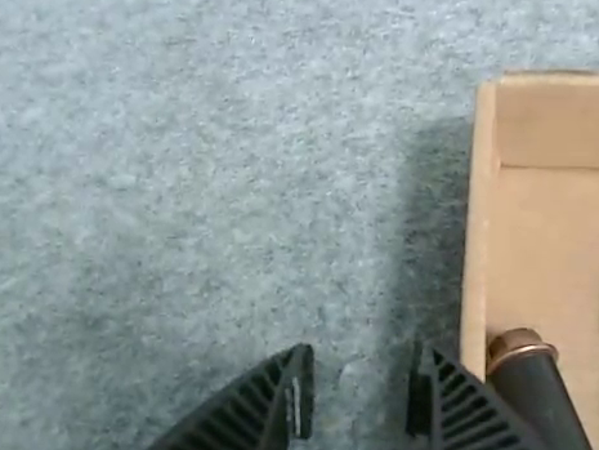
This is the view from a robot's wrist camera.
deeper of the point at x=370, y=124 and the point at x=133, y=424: The point at x=370, y=124
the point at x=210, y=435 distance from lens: 0.09 m
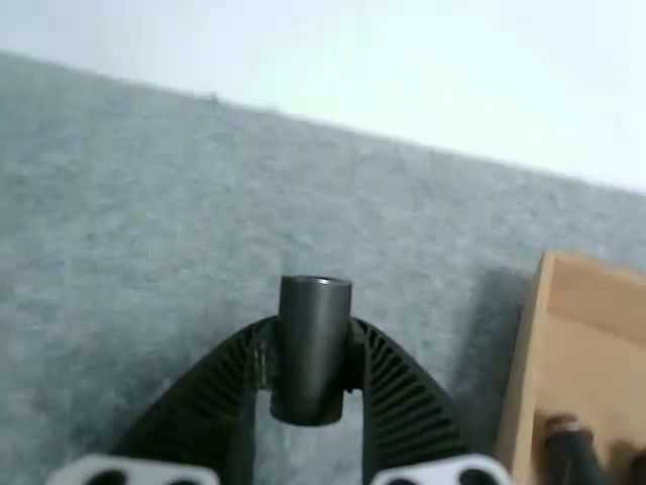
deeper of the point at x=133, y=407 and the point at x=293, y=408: The point at x=133, y=407
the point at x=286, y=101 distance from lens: 0.42 m
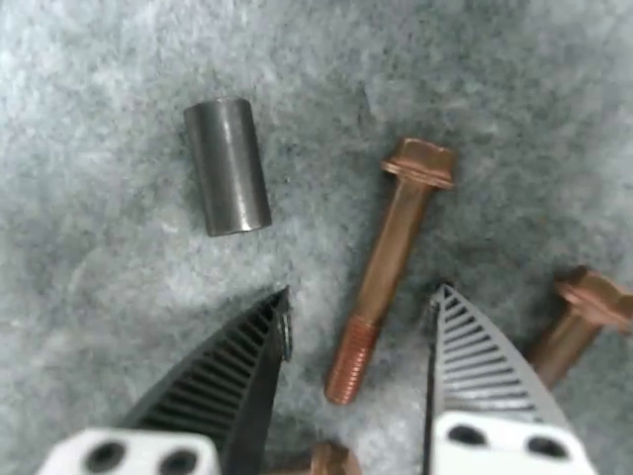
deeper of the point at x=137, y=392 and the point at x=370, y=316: The point at x=137, y=392
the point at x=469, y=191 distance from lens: 0.11 m
